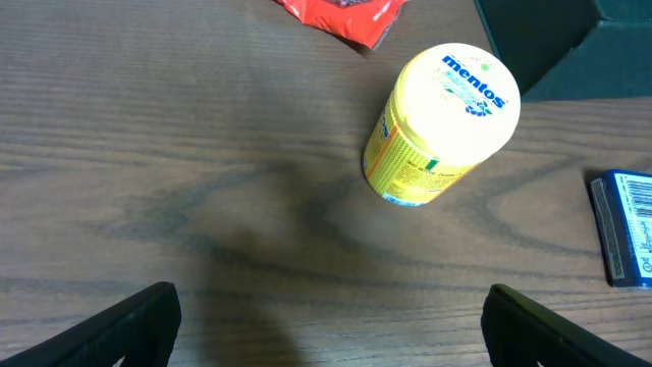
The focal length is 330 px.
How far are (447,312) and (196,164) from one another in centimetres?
17.9

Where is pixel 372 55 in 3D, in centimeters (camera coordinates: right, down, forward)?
(3.4, -10.0, 25.9)

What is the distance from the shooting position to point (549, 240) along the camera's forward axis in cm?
22.0

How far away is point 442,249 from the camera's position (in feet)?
0.687

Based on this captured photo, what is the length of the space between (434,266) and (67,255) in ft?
0.699

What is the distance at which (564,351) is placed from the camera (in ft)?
0.200

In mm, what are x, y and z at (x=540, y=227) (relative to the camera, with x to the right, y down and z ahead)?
(144, 30, 223)

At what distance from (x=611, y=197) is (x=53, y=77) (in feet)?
1.253

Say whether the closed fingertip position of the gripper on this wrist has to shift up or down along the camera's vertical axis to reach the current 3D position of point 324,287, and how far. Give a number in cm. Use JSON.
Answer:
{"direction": "down", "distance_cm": 2.7}

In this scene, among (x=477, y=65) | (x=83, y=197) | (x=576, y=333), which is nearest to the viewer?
(x=576, y=333)

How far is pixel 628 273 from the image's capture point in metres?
0.202

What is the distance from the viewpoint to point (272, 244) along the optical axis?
0.199 meters

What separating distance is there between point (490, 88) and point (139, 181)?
20.0 cm

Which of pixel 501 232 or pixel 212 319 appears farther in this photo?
pixel 501 232

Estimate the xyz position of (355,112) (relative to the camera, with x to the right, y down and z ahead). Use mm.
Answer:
(19, -51, 238)

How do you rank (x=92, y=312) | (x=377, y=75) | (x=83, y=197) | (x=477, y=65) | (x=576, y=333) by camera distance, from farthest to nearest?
(x=377, y=75) → (x=83, y=197) → (x=92, y=312) → (x=477, y=65) → (x=576, y=333)

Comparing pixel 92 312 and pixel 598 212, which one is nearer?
pixel 92 312

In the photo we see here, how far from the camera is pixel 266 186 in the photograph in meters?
0.211

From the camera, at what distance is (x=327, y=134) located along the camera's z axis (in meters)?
0.229

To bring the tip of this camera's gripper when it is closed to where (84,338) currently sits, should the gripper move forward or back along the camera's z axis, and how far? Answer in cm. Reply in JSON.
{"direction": "back", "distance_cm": 3.2}

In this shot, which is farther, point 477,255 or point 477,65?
point 477,255

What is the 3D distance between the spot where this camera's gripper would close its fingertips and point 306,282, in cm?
10.1

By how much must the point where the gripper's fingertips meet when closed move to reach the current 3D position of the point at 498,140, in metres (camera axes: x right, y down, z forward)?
(0.072, -0.052, 0.042)

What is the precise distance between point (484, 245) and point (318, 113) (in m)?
0.142

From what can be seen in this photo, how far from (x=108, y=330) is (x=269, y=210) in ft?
0.452

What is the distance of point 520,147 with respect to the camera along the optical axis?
244 mm

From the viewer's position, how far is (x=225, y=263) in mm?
191
